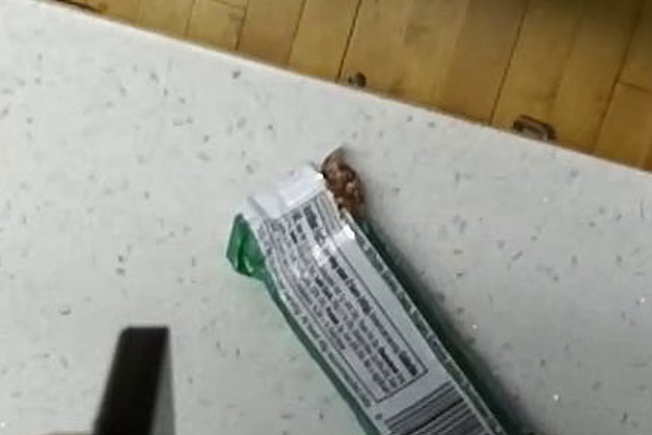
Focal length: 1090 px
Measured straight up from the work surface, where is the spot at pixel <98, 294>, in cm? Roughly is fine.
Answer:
0 cm.
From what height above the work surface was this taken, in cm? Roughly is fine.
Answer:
35 cm.
